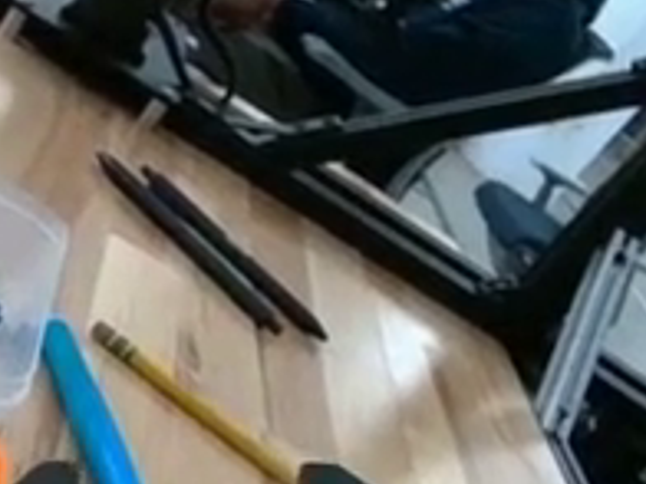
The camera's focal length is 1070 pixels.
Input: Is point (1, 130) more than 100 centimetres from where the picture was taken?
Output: No.
